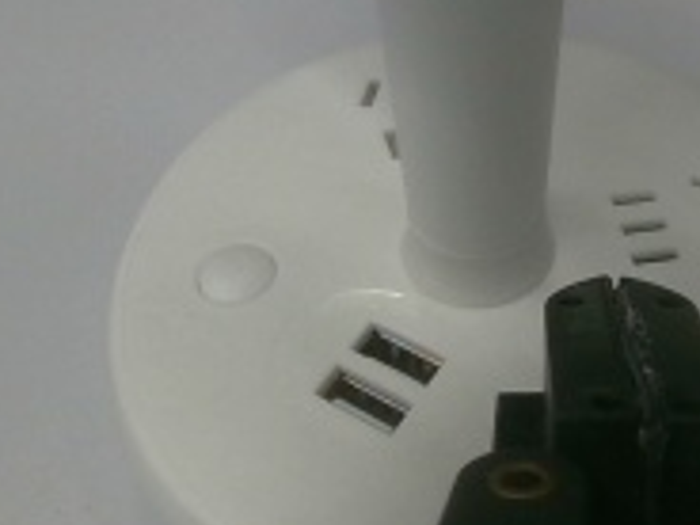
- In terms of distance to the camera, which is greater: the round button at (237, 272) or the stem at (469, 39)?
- The round button
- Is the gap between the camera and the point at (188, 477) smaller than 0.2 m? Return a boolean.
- True
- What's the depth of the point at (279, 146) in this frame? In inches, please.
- 6.1 in
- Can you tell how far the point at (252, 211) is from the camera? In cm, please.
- 14.6 cm
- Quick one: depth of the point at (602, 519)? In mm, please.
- 73 mm
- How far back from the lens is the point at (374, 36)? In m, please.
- 0.218 m
